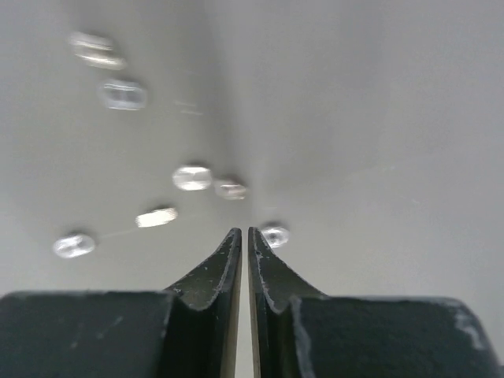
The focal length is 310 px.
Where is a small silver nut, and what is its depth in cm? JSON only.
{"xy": [276, 234], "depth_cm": 18.2}
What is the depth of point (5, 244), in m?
0.186
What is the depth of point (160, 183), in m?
0.169
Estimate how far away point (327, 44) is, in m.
0.141
